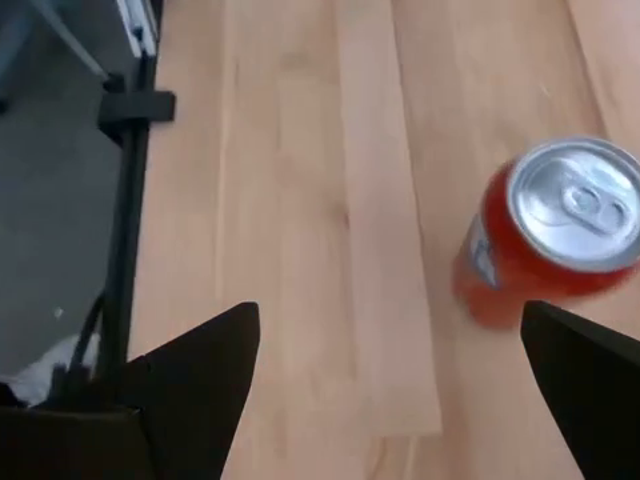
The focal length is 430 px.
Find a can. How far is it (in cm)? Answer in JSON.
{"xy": [562, 235], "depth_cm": 15.7}
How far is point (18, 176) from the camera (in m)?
1.293
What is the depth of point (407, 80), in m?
0.327
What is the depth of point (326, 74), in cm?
33.6
